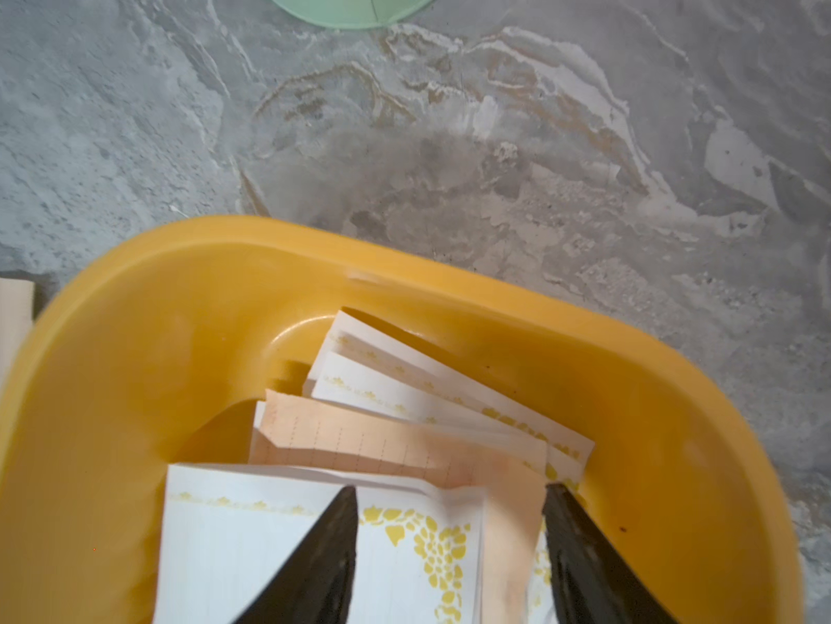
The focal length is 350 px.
L/R of the paper near (386, 448) w.r.t. gripper:
Left
the paper near (386, 448) ahead of fingertips along the tool axis:
2 cm
